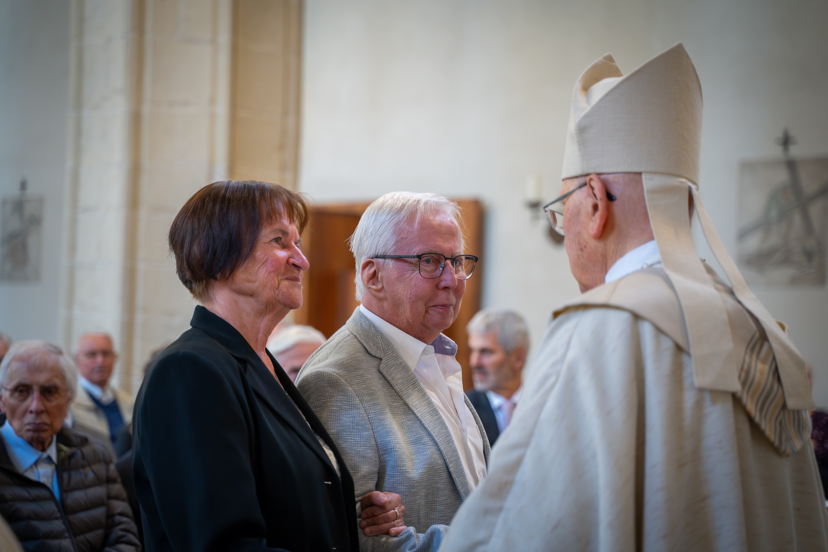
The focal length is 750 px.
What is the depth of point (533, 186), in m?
7.535
